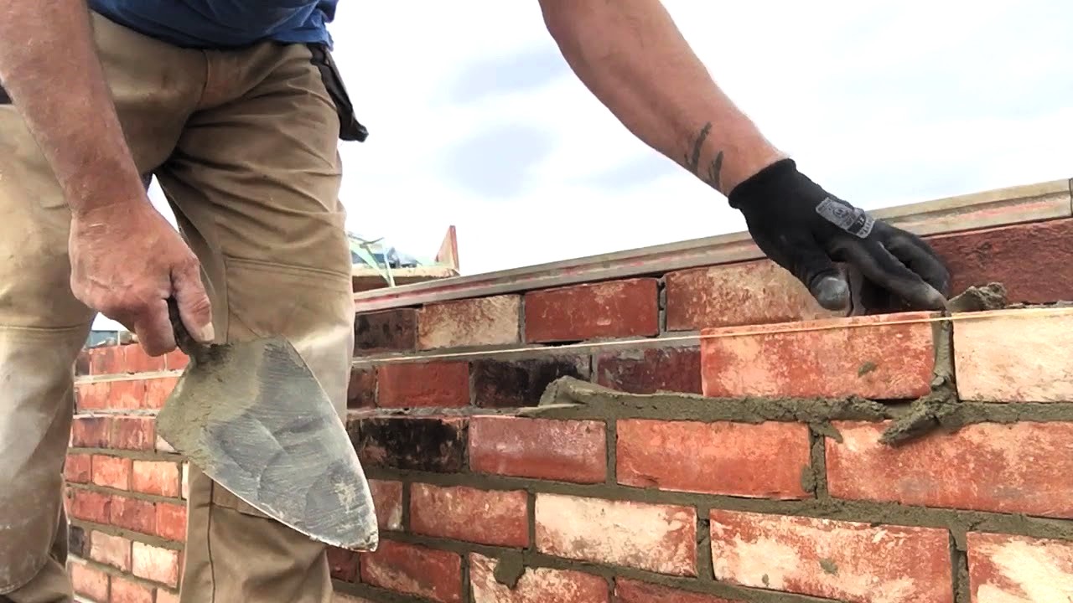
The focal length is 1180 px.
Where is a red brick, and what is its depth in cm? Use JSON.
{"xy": [821, 358], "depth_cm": 111.8}
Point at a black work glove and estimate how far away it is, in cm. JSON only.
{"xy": [836, 239], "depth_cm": 112.3}
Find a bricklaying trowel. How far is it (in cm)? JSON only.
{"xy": [268, 435], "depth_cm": 106.8}
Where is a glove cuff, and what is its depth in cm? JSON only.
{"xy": [763, 182], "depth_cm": 117.8}
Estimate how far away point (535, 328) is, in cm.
140.2
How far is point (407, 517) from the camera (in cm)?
150.9
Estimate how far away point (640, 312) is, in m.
1.30
